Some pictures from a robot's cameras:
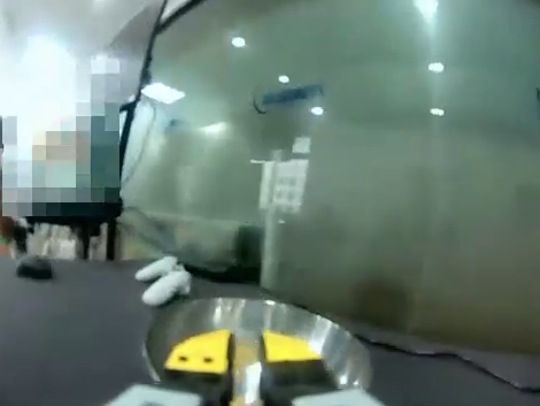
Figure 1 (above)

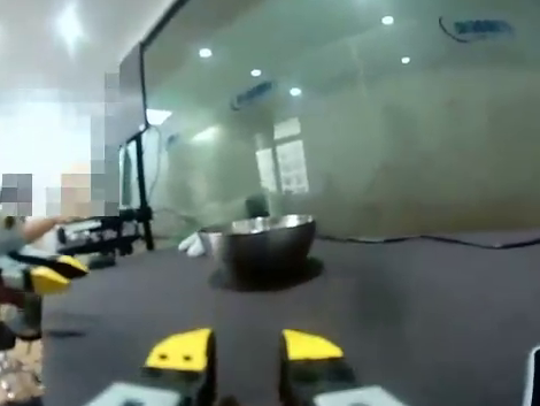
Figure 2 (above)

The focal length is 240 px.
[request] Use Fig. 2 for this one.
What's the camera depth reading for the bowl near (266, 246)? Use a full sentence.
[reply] The camera depth at the bowl near (266, 246) is 0.311 metres.
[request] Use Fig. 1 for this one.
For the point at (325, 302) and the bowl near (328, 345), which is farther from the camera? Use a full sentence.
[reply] Between the point at (325, 302) and the bowl near (328, 345), the greater distance from the camera belongs to the point at (325, 302).
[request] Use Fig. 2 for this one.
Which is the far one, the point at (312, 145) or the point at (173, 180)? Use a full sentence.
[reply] Comparing how far the point at (312, 145) and the point at (173, 180) are from the camera, the farther is the point at (173, 180).
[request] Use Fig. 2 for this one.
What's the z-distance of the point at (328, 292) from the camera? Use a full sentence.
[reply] The point at (328, 292) appears at a camera distance of 0.302 metres.
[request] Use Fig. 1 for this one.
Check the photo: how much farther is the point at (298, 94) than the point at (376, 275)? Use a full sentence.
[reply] Taking the point at (376, 275) as the reference, the point at (298, 94) is farther away by 0.159 metres.
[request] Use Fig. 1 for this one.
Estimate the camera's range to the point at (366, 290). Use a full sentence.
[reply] The depth of the point at (366, 290) is 0.478 metres.
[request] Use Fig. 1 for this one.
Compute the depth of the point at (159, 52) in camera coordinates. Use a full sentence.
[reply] Looking through the camera, the point at (159, 52) is about 1.293 metres away.
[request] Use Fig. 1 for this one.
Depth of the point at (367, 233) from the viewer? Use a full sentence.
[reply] Seen from the camera, the point at (367, 233) lies at a depth of 0.491 metres.
